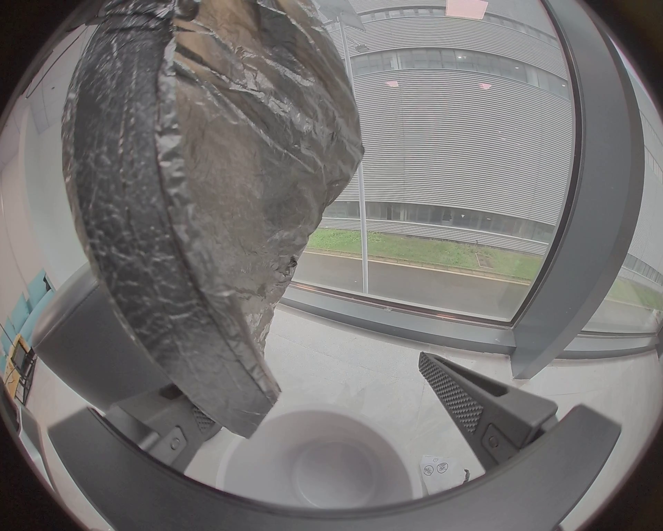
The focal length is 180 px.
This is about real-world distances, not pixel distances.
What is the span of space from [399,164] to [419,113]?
0.381ft

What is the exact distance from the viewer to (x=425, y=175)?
333 mm

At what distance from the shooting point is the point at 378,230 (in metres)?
0.455

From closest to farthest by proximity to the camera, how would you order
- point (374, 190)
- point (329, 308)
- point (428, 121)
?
point (428, 121)
point (374, 190)
point (329, 308)

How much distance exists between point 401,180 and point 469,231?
196 mm

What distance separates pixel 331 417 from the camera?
7.05 inches

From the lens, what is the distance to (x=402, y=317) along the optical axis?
0.511 meters

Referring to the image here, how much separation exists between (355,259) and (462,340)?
15.39 inches

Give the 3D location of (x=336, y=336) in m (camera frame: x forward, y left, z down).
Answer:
(0.544, -0.016, 0.220)

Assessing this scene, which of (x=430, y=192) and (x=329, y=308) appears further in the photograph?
(x=329, y=308)

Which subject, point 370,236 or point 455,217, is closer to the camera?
point 455,217

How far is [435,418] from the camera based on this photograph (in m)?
0.300

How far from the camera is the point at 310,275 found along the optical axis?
657 mm

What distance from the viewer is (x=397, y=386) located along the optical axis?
0.388 meters

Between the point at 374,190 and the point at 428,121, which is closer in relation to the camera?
the point at 428,121

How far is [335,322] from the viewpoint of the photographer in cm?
59.0

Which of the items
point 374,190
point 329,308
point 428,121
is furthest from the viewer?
point 329,308

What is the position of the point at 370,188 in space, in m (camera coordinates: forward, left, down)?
(0.404, -0.094, -0.184)

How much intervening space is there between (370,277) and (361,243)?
0.114m

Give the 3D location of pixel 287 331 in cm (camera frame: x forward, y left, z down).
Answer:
(58.1, 14.7, 22.2)

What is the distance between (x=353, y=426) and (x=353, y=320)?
0.386m

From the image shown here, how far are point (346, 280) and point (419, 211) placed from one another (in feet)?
1.043

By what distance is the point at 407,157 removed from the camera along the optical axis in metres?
0.328
